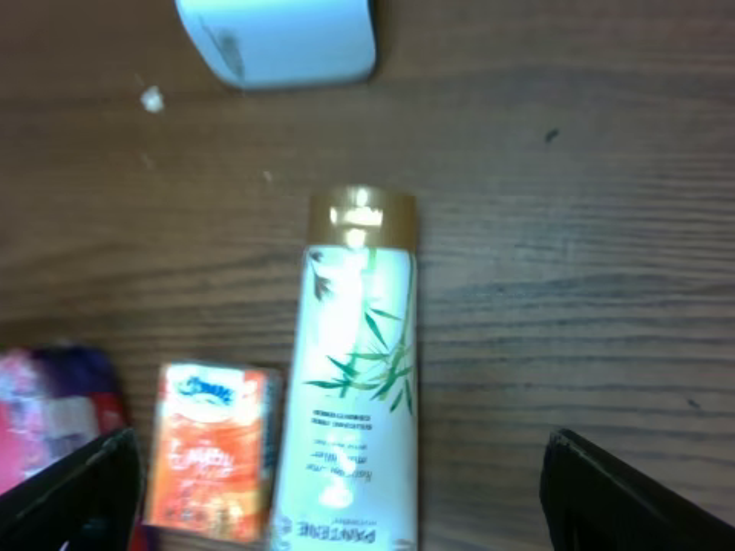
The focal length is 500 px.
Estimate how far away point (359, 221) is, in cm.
20.8
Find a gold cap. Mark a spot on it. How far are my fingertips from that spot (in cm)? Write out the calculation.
Where the fingertips would meet: at (337, 455), depth: about 9.5 cm
Gold cap: at (362, 215), depth: about 20.9 cm
Forward = object depth - fingertip depth = 20.9 - 9.5 = 11.4 cm
Right of the fingertips: about 1.0 cm
Down from the fingertips: about -5.9 cm
Total distance = sqrt(forward^2 + right^2 + down^2) = sqrt(11.4^2 + 1.0^2 + (-5.9)^2) = 12.9 cm
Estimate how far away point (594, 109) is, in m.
0.23
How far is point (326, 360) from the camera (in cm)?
20.5
